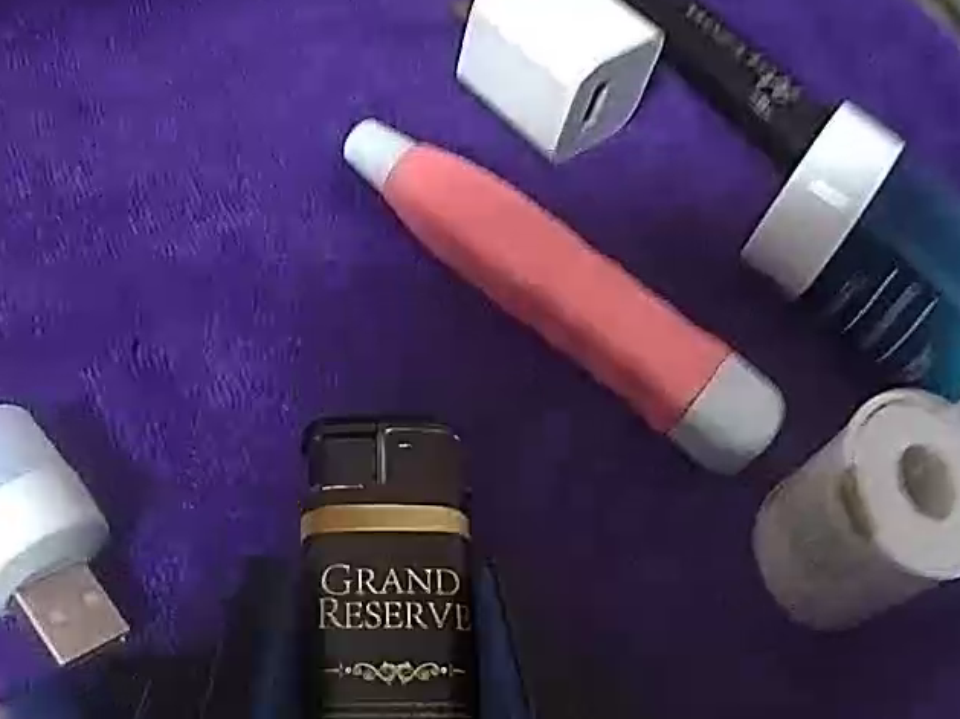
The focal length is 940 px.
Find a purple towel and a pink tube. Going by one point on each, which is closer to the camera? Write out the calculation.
Purple towel: pixel (29, 144), depth ≈ 16.7 cm
Pink tube: pixel (682, 379), depth ≈ 14.4 cm
Comparison: 14.4 < 16.7
Closer: pink tube
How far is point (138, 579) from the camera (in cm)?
12.8
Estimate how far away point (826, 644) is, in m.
0.134
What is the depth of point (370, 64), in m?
0.188
